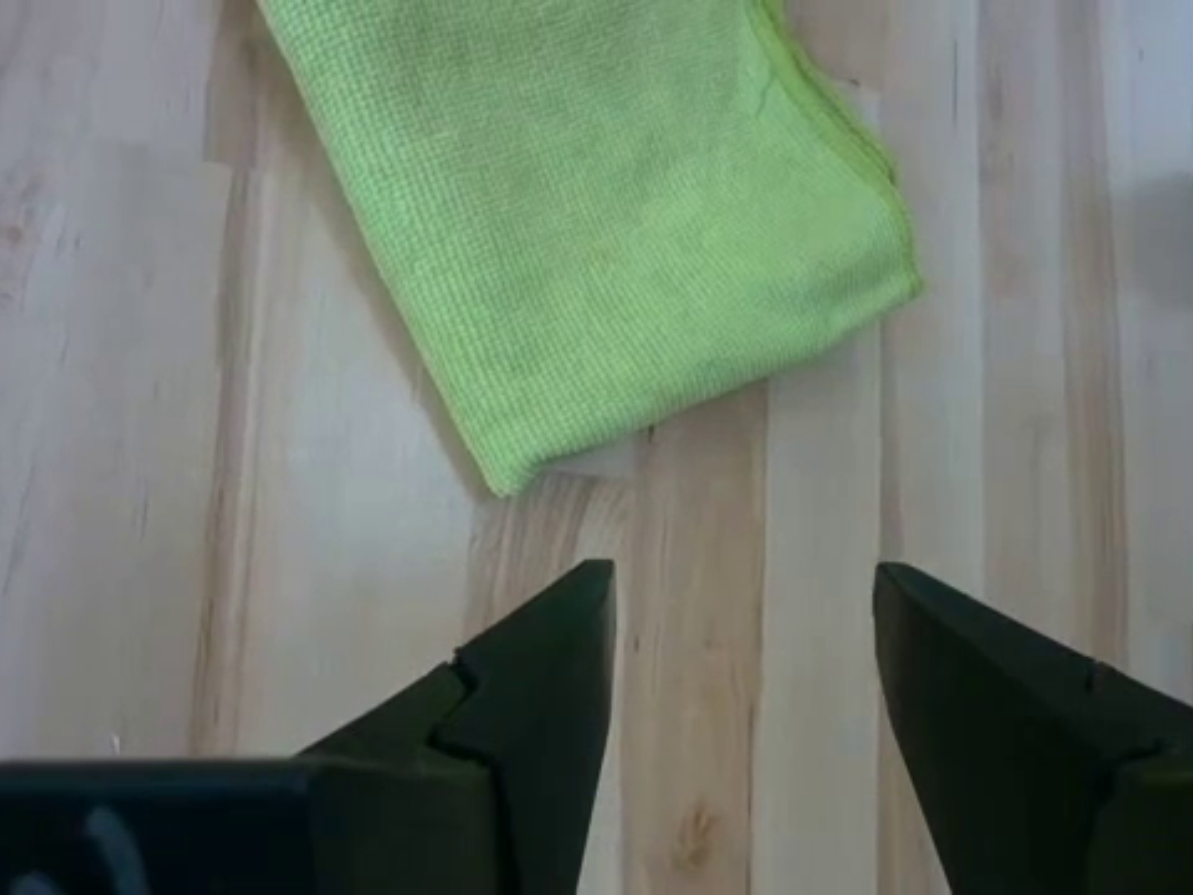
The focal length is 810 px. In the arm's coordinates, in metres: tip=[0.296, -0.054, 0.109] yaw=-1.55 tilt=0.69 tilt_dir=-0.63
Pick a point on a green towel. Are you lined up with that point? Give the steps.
Green towel: pixel (612, 172)
Spot straight below the gripper: (527, 600)
Offset right in the picture: about 0.017 m
Offset up in the picture: about 0.117 m
Picture right, in the arm's axes = (cos(yaw), sin(yaw)) = (cos(-1.55), sin(-1.55)) = (0.021, -1.000)
Picture up, in the arm's axes = (-sin(yaw), cos(yaw)) = (1.000, 0.021)
Move = offset right * picture right + offset up * picture up = 0.017 * (0.021, -1.000) + 0.117 * (1.000, 0.021) = (0.117, -0.015) m
Goal = tip + move = (0.296, -0.054) + (0.117, -0.015) = (0.413, -0.069) m
Length of the move = sqrt(0.117^2 + (-0.015)^2) = 0.118 m
Lined up (within 0.02 m)? 0.118 >= 0.02, so no
